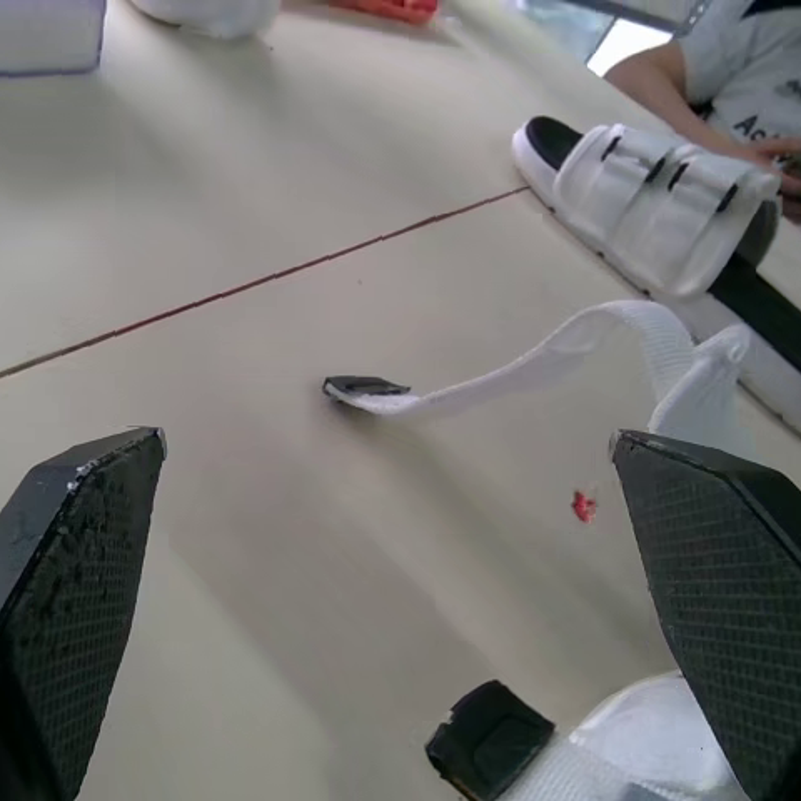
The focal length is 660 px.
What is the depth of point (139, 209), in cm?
24.0
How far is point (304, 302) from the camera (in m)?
0.246
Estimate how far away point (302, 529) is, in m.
0.184
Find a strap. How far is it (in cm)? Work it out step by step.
Position in the image: (616, 159)
Opposite edges: (577, 145), (637, 193)
Apparent span = √((637 - 577)² + (193 - 145)²) = 77 px
Physical span ≈ 4.5 cm
Distance = focal length × physical span / apparent span = 660 × 4.5 / 77 = 38.6 cm
